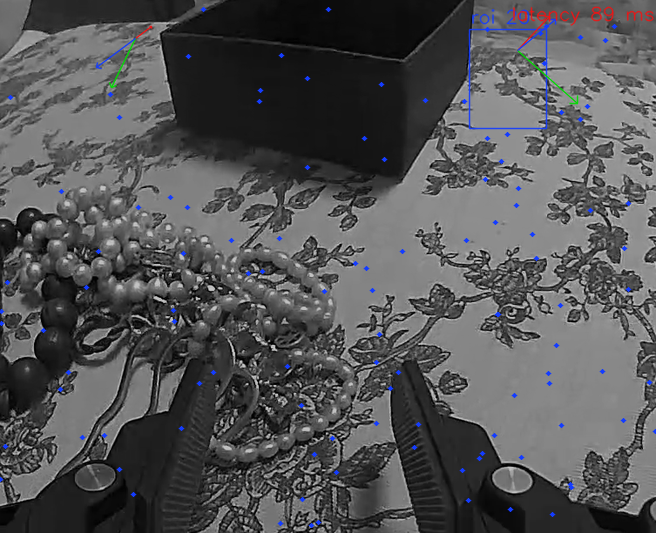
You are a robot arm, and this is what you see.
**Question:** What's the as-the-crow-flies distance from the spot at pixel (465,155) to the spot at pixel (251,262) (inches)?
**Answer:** ~4.7 inches.

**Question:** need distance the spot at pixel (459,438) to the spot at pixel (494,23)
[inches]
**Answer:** ~51.4 inches.

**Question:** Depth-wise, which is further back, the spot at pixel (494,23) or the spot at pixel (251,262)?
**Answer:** The spot at pixel (494,23).

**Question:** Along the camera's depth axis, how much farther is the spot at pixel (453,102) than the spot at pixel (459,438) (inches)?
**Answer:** ~7.8 inches.

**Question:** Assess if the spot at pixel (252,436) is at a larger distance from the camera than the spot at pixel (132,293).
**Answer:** No.

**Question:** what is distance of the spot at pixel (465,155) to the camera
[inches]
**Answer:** ~9.9 inches.

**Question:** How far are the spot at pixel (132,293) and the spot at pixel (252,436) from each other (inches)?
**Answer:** ~2.6 inches.

